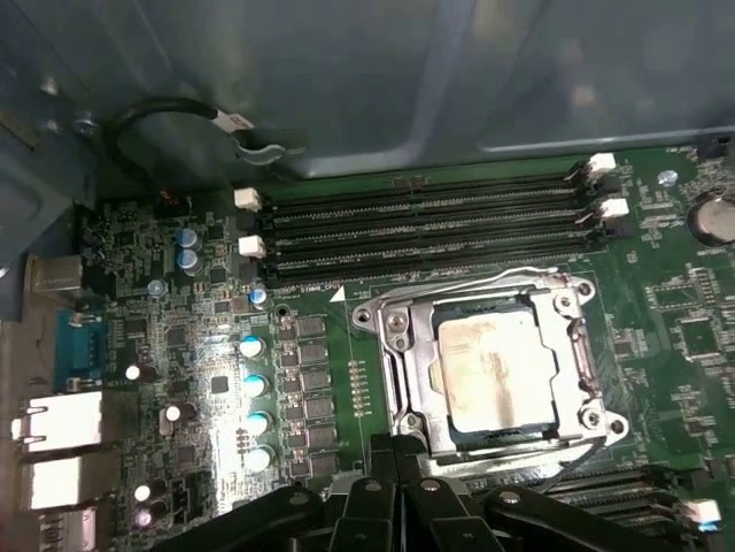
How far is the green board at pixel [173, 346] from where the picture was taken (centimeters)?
The depth is 18.0 centimeters.
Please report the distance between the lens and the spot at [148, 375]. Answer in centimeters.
Close to 17.2 centimeters.
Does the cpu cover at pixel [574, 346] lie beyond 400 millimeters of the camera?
No.
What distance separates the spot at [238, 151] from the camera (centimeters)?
The camera is 17.5 centimeters from the spot at [238, 151].
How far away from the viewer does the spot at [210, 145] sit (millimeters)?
About 168 millimeters from the camera.
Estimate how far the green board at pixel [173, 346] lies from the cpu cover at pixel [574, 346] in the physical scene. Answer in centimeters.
approx 15.9 centimeters
